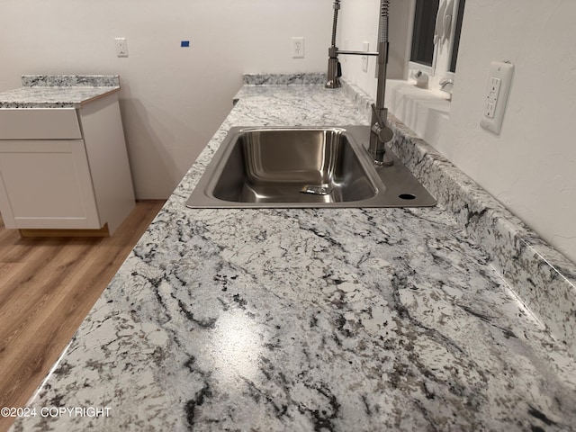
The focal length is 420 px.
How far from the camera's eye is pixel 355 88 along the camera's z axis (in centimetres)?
201

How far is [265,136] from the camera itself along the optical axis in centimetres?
148

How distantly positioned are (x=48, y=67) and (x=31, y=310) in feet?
5.22

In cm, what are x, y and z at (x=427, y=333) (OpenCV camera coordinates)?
(17, 14, 50)

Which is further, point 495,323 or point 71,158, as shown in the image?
point 71,158

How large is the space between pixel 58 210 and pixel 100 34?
110 cm

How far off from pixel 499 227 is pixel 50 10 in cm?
286

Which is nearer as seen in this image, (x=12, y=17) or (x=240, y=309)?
(x=240, y=309)

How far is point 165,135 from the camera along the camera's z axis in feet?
9.27

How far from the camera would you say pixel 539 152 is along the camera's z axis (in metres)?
0.60

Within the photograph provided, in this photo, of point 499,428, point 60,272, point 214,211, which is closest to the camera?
point 499,428

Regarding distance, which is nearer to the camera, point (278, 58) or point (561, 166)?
point (561, 166)

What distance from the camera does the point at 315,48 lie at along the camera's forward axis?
2637 millimetres

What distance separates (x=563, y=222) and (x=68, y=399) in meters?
0.61

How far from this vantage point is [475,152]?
0.79 m

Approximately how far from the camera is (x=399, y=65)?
1.60m

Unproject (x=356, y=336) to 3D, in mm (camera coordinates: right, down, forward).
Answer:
(81, 142, 498)

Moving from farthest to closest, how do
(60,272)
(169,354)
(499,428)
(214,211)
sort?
(60,272) → (214,211) → (169,354) → (499,428)

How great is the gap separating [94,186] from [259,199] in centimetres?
136

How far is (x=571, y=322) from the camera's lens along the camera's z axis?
0.47 meters

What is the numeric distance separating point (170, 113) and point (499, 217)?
2.49 meters

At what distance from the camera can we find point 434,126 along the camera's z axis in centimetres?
100

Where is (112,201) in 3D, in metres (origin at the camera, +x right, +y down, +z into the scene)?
(-1.07, -0.09, 2.58)
